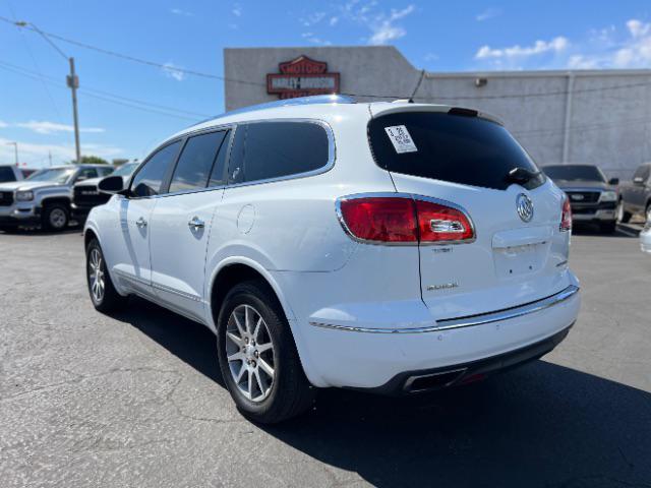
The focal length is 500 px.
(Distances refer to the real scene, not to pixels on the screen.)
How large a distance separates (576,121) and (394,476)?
25221 mm

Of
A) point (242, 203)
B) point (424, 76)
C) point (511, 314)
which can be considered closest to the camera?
point (511, 314)

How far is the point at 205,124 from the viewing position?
3691 millimetres

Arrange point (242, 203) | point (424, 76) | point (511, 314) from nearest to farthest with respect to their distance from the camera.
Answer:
point (511, 314) < point (242, 203) < point (424, 76)

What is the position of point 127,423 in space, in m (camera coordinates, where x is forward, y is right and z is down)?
(2.88, -1.15, 1.04)

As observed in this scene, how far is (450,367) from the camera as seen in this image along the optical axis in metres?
2.22

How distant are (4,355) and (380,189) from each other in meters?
3.52

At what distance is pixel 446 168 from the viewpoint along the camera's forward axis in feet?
8.00

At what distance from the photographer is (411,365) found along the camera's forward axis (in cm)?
218

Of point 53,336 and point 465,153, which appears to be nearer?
point 465,153

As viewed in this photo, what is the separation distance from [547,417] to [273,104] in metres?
2.56

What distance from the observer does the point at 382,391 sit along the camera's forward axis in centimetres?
229

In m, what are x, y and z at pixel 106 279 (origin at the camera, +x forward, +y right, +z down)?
(4.97, -2.20, 0.35)

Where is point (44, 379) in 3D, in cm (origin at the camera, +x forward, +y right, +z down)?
(351, -199, 96)

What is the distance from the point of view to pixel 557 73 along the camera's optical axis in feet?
76.6

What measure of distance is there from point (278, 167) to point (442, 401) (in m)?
1.78

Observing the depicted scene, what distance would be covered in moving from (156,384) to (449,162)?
2.44m

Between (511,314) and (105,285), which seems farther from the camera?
(105,285)

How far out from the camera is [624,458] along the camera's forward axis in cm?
250

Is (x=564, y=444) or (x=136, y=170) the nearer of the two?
(x=564, y=444)

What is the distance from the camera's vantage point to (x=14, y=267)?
8016 millimetres

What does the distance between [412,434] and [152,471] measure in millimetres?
1366

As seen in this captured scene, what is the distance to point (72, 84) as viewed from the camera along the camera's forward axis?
83.6ft
